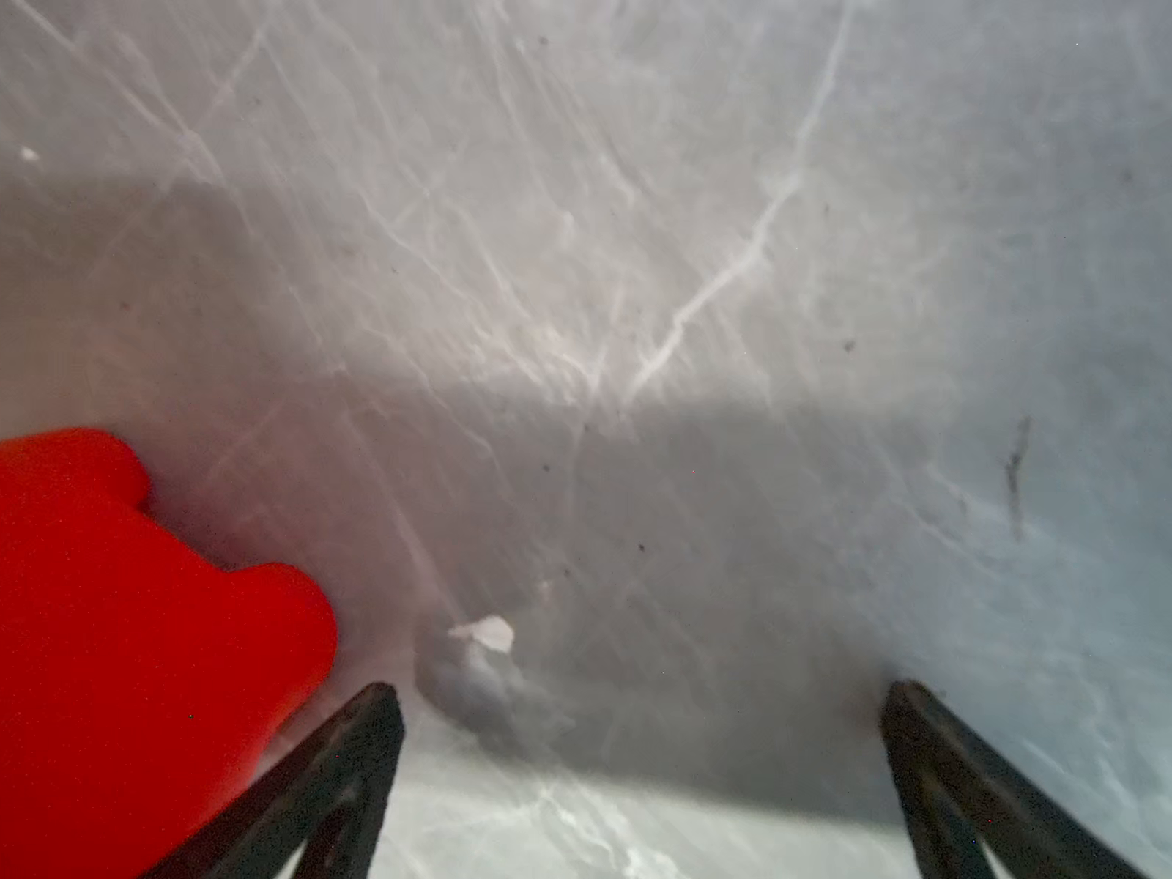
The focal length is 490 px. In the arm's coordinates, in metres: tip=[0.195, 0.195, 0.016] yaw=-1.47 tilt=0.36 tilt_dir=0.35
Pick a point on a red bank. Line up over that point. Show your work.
Red bank: pixel (106, 608)
Spot straight below the gripper: (647, 688)
Error right in the picture ≈ -0.085 m
Error up in the picture ≈ 0.025 m
Picture right, in the arm's axes = (cos(yaw), sin(yaw)) = (cos(-1.47), sin(-1.47)) = (0.101, -0.995)
Picture up, in the arm's axes = (-sin(yaw), cos(yaw)) = (0.995, 0.101)
Move = error right × picture right + error up × picture up = -0.085 × (0.101, -0.995) + 0.025 × (0.995, 0.101) = (0.016, 0.087) m
Goal = tip + move = (0.195, 0.195) + (0.016, 0.087) = (0.211, 0.282) m
Distance to move = √(0.016² + 0.087²) = 0.088 m
Lined up already (within 0.02 m)? 0.088 ≥ 0.02, so no
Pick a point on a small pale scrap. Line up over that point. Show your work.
Small pale scrap: pixel (486, 633)
Spot straight below the gripper: (647, 688)
Error right in the picture ≈ -0.034 m
Error up in the picture ≈ 0.009 m
Picture right, in the arm's axes = (cos(yaw), sin(yaw)) = (cos(-1.47), sin(-1.47)) = (0.101, -0.995)
Picture up, in the arm's axes = (-sin(yaw), cos(yaw)) = (0.995, 0.101)
Move = error right × picture right + error up × picture up = -0.034 × (0.101, -0.995) + 0.009 × (0.995, 0.101) = (0.006, 0.035) m
Goal = tip + move = (0.195, 0.195) + (0.006, 0.035) = (0.201, 0.230) m
Distance to move = √(0.006² + 0.035²) = 0.036 m
Lined up already (within 0.02 m)? 0.036 ≥ 0.02, so no
